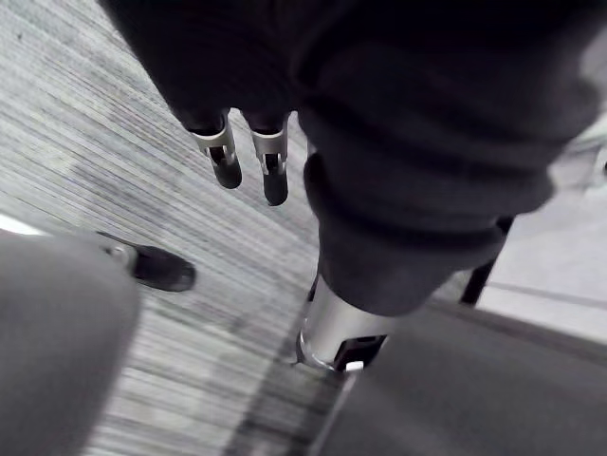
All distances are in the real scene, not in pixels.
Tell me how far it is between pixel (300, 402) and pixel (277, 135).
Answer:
0.660 m
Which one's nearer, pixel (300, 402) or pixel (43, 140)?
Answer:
pixel (43, 140)
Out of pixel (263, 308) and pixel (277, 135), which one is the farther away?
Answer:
pixel (263, 308)
